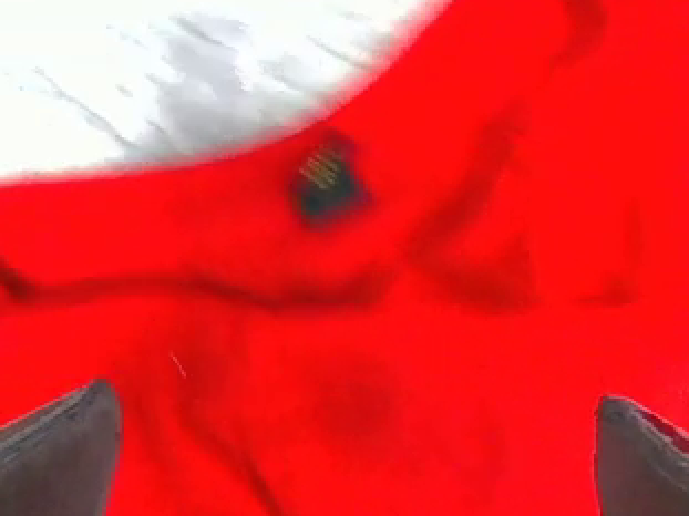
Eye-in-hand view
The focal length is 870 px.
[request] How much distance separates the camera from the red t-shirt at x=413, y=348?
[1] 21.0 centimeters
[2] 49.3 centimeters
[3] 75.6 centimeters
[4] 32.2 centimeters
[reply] 1
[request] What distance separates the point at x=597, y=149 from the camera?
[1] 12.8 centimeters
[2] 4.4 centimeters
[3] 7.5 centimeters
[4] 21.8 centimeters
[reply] 4
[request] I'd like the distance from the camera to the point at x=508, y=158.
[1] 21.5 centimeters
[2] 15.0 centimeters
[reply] 1
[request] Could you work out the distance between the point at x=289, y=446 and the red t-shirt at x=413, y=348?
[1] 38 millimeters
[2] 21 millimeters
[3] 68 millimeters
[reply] 1
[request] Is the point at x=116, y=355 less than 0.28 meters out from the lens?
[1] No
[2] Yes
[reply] 2
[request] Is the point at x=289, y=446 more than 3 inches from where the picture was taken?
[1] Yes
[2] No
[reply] 1
